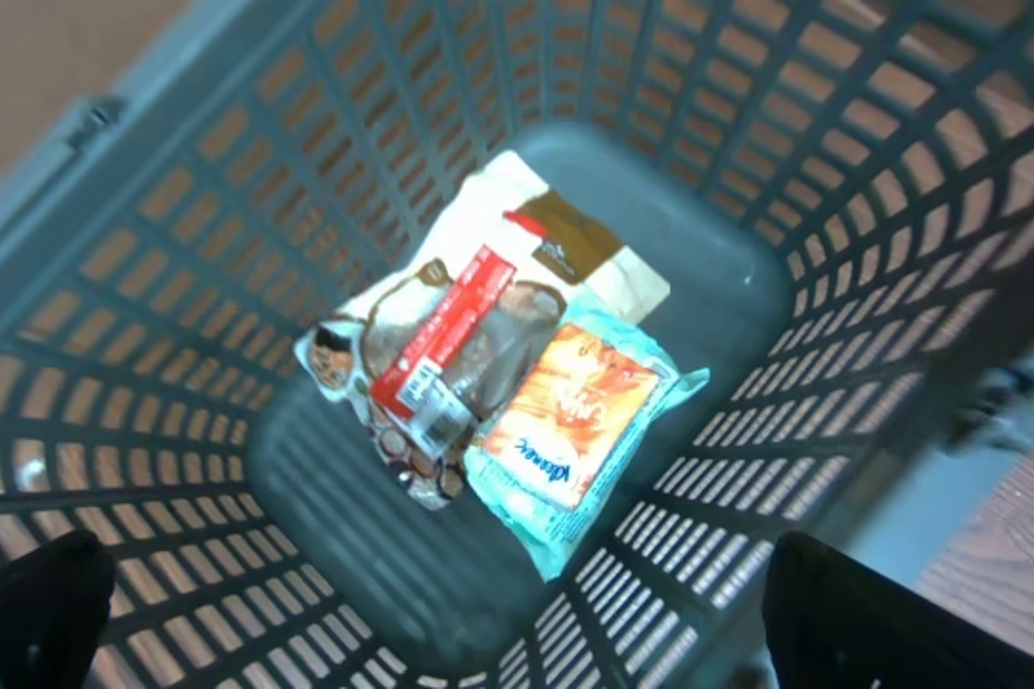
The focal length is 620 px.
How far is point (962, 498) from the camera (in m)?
0.157
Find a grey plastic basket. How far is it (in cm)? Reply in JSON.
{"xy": [793, 140], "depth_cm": 32.8}
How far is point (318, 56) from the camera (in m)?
0.284
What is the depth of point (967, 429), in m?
0.158
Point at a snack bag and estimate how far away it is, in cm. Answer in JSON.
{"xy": [546, 460], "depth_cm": 28.1}
